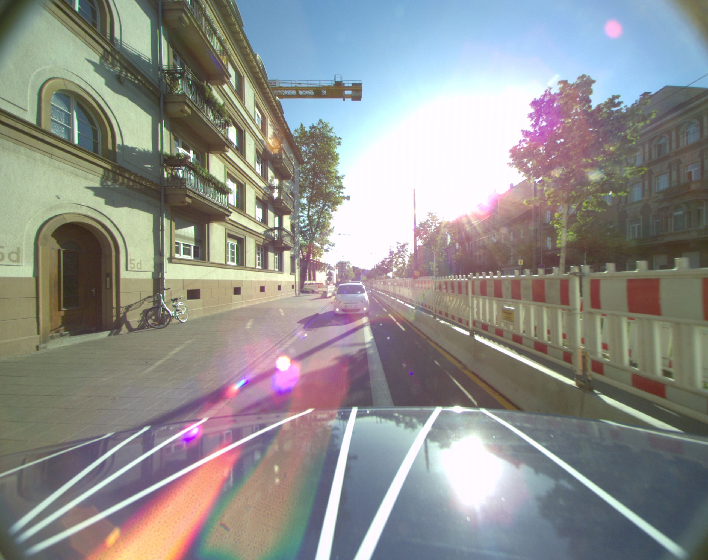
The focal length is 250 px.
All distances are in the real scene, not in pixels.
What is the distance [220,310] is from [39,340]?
673cm

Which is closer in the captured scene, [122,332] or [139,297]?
[122,332]

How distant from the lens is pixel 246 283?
14790 millimetres

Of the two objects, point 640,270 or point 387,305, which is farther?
point 640,270

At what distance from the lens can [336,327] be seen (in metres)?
9.34

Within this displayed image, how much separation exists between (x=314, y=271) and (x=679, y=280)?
69.3 m

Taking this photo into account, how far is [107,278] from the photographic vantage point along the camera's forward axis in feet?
22.0

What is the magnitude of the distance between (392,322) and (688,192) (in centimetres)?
3014

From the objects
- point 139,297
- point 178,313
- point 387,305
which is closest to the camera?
point 139,297

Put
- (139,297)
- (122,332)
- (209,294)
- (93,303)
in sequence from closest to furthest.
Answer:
(93,303) < (122,332) < (139,297) < (209,294)

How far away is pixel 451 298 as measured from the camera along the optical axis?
5.34 meters

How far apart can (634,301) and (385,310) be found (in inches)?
534

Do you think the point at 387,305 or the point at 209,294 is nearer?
the point at 209,294

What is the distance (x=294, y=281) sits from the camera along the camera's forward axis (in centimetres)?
2537

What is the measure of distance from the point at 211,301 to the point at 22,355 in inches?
251

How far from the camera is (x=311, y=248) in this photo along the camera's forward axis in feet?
110

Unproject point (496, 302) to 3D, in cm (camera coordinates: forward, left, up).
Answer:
(347, -197, -28)

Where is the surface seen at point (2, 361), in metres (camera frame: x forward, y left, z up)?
(4.70, 6.66, -1.48)

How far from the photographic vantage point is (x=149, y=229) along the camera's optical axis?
8.01 metres

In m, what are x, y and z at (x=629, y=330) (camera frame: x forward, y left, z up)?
(1.78, -1.96, -0.34)

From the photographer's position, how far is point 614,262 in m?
24.2

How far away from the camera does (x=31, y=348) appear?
5.13 m

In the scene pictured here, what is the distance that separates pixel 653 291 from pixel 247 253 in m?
29.6
